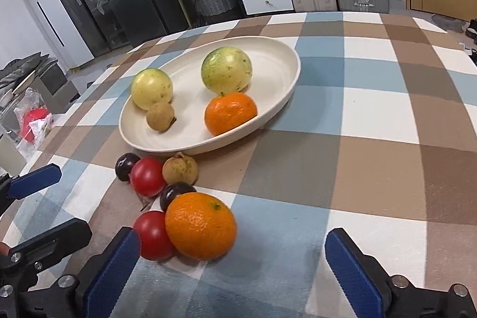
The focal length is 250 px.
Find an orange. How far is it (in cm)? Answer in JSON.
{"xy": [200, 226], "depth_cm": 12.1}
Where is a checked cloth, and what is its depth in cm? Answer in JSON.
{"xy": [400, 129], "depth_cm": 15.9}
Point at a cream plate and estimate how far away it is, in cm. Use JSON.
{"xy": [280, 57], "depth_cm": 24.5}
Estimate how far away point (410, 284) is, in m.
0.06
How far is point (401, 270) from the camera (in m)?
0.10
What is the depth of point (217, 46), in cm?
29.5
